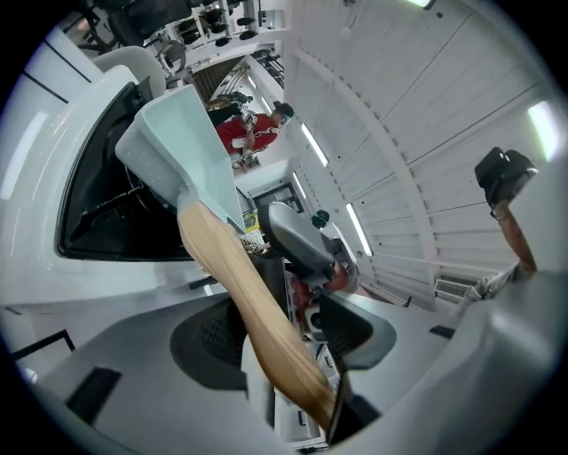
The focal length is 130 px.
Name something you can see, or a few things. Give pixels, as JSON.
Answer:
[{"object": "handle", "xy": [248, 294]}]

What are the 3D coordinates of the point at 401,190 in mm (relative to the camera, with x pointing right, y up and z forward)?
(1845, 586, 1683)

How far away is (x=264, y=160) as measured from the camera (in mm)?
4539

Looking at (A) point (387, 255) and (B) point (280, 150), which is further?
(B) point (280, 150)

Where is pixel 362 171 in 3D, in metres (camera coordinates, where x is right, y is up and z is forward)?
(1.567, 1.142, 2.364)

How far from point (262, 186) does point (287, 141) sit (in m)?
1.965

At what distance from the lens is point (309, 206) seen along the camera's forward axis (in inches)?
200.99

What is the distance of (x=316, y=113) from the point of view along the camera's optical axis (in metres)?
2.681

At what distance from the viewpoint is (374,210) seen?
251.1 cm

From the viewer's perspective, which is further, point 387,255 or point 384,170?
point 387,255

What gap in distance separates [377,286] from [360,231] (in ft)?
6.452

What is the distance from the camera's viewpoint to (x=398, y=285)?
96.47 inches

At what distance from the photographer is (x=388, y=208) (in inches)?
83.49

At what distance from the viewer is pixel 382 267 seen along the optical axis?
2.972 m

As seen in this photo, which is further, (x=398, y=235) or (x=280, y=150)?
(x=280, y=150)

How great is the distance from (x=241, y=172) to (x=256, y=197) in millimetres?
1075

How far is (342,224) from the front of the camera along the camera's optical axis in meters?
4.197

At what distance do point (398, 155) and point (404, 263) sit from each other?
2.053 m
